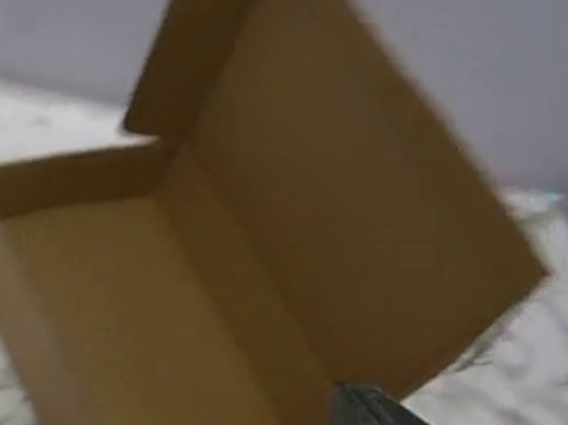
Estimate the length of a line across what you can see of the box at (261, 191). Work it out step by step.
True size ~ 29.7 cm
Edge pixels: (17, 372), (411, 81)
Size in the image = sqrt((411 - 17)**2 + (372 - 81)**2) = 490 px
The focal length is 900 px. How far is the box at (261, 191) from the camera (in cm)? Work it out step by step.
Distance from the camera = focal length * true size / size in the image = 900 * 29.7 / 490 = 54.6 cm
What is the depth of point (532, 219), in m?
0.982
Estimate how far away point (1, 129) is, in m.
0.707
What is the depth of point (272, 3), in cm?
55.3
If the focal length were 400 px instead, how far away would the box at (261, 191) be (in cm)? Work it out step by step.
Distance from the camera = focal length * true size / size in the image = 400 * 29.7 / 490 = 24.2 cm
